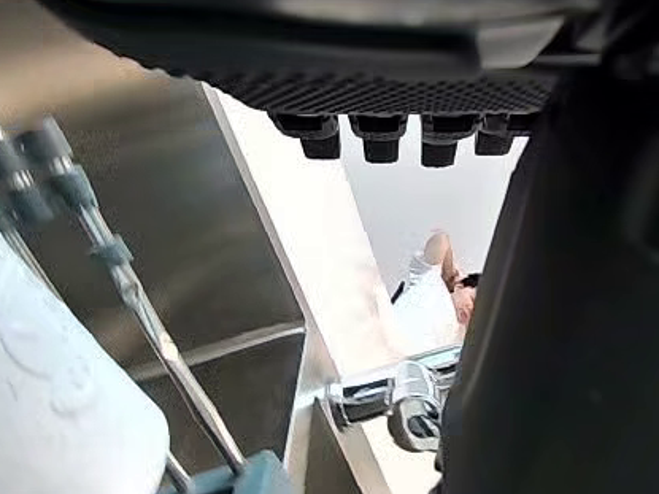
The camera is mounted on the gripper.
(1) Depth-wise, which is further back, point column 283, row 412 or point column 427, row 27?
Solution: Point column 283, row 412 is more distant.
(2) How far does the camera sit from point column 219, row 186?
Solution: That's 13.8 inches.
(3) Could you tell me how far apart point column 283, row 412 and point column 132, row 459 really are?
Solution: Roughly 7.0 inches.
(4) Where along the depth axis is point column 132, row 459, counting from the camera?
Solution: Somewhere near 6.0 inches.
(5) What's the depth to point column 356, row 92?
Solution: It's roughly 2.7 inches from the lens.
